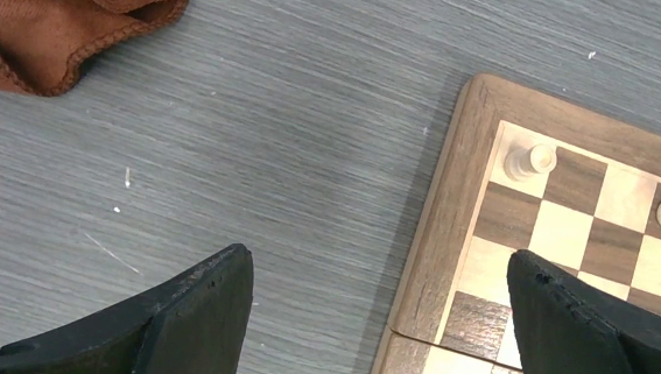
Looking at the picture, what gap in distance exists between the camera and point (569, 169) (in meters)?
0.256

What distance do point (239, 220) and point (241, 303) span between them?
0.139 metres

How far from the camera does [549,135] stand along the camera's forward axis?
25.7 centimetres

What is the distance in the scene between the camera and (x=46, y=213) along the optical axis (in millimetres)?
277

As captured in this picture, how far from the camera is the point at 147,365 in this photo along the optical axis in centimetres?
8.7

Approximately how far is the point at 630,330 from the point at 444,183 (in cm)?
18.1

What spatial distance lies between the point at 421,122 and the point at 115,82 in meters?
0.166

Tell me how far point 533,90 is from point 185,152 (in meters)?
0.188

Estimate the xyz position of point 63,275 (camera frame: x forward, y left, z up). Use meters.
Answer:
(0.274, 0.137, -0.046)

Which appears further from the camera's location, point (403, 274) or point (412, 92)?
point (412, 92)

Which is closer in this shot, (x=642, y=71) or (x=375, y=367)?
(x=375, y=367)

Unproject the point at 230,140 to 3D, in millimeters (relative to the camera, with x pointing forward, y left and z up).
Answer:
(281, 53, 25)

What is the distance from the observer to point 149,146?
0.280 meters

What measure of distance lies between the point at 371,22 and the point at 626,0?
0.158m

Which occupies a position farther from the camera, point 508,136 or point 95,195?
point 95,195

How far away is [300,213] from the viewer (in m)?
0.278

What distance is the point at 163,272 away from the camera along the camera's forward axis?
0.275 m

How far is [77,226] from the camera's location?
27.6 cm

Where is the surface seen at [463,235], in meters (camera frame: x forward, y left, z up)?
(0.252, -0.068, -0.025)

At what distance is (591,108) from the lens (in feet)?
0.933

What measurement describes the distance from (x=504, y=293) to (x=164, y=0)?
0.751 ft
